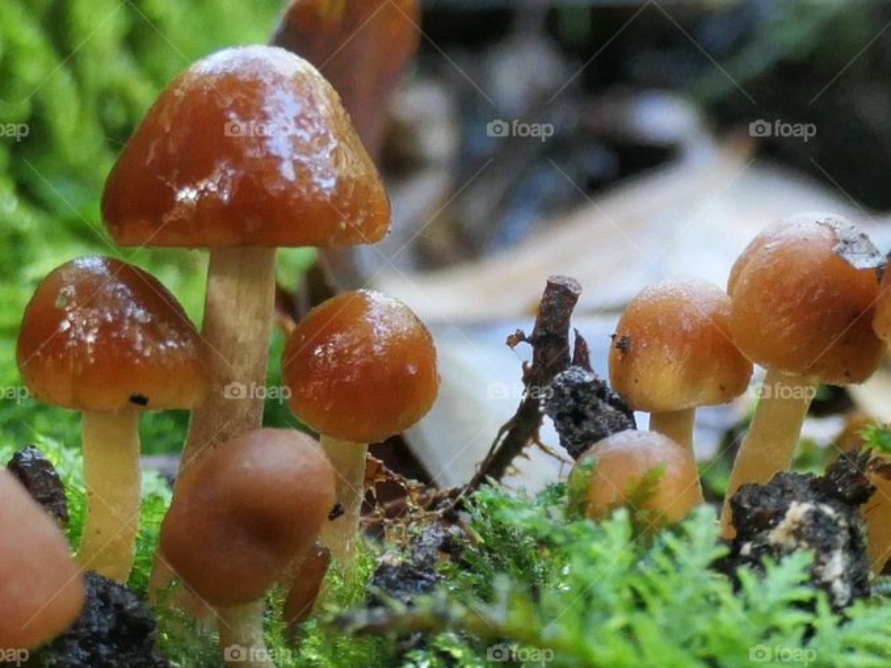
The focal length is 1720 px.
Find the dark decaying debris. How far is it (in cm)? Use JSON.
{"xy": [109, 660], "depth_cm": 15.2}
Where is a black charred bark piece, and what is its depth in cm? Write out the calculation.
Pixel: (808, 526)
Opposite edges: (731, 509), (865, 537)
Span in the image = √((865 - 731)² + (537 - 509)²) = 137 px
True span ≈ 1.2 cm
Depth = focal length · true span / span in the image = 1720 · 1.2 / 137 = 15.1 cm
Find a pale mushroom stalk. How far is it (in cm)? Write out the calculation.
Pixel: (235, 345)
Opposite edges: (217, 445), (251, 248)
Span in the image = √((251 - 217)² + (445 - 248)²) = 200 px
True span ≈ 2.0 cm
Depth = focal length · true span / span in the image = 1720 · 2.0 / 200 = 17.2 cm
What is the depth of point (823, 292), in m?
0.160
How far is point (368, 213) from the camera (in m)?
0.160
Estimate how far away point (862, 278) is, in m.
0.161
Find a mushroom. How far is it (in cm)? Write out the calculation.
Pixel: (243, 204)
Opposite edges: (211, 448), (259, 46)
Span in the image = √((259 - 211)² + (448 - 46)²) = 405 px
True span ≈ 3.7 cm
Depth = focal length · true span / span in the image = 1720 · 3.7 / 405 = 15.7 cm
